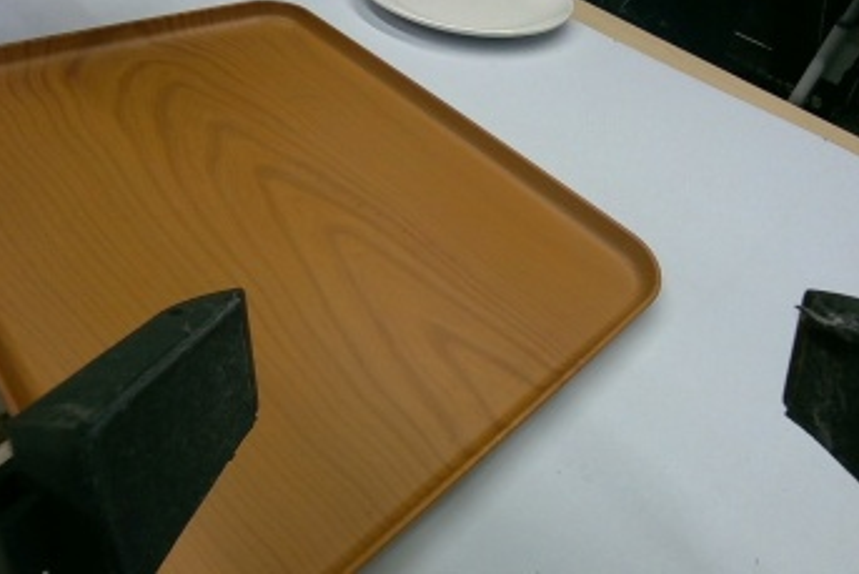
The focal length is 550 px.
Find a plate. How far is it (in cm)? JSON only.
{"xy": [484, 3], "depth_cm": 50.4}
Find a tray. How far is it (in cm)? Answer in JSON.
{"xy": [196, 154], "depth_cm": 30.4}
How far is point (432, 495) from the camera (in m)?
0.188
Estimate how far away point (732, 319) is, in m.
0.281
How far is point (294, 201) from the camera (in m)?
0.289
